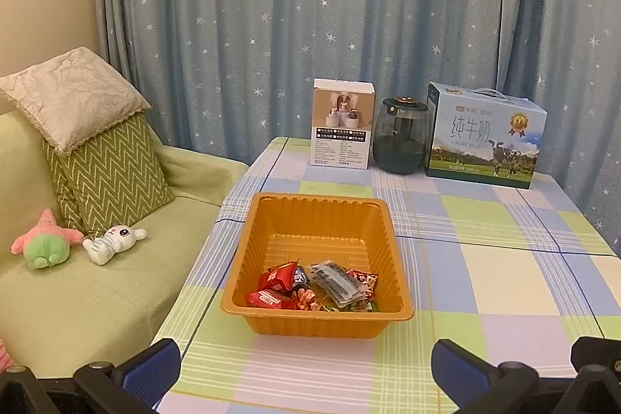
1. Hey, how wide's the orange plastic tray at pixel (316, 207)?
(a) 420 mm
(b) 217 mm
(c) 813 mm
(b)
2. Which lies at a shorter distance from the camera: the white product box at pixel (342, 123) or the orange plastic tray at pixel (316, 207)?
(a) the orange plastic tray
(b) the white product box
(a)
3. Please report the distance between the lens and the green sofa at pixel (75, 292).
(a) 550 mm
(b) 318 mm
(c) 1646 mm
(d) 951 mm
(d)
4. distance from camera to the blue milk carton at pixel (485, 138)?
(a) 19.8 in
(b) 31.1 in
(b)
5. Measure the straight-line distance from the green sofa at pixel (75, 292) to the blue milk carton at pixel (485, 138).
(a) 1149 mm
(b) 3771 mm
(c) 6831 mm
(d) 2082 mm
(a)
